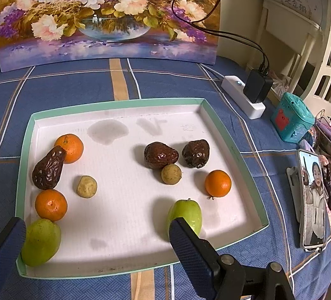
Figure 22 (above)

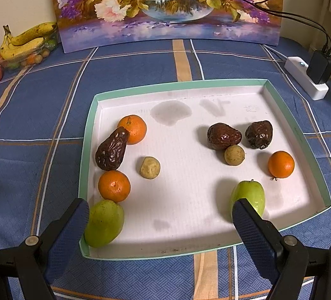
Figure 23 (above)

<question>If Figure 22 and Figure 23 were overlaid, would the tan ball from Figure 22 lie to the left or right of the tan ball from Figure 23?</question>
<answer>left</answer>
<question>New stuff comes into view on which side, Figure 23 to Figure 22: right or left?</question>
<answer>right</answer>
